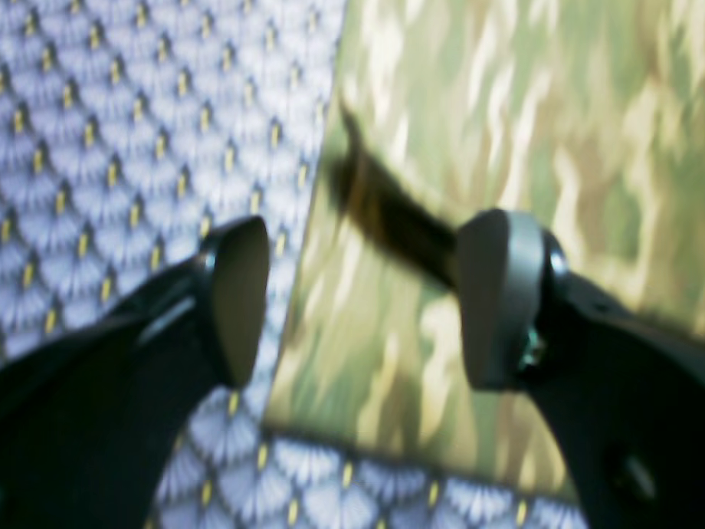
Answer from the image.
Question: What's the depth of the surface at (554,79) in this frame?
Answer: About 22.8 centimetres.

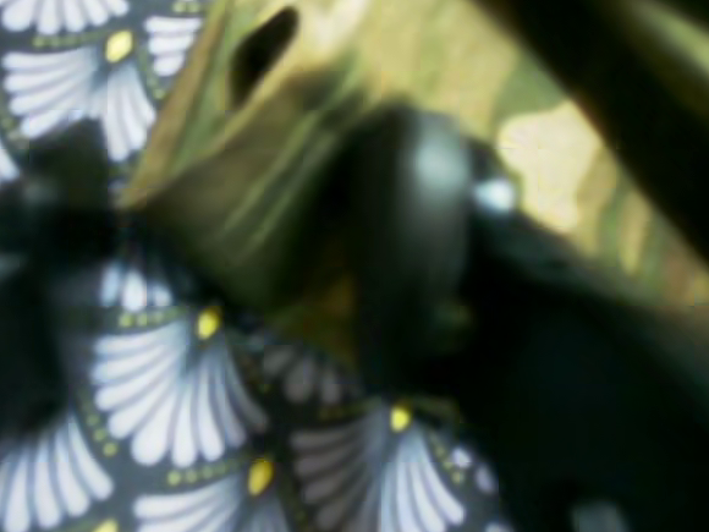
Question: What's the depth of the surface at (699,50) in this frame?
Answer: About 13.5 centimetres.

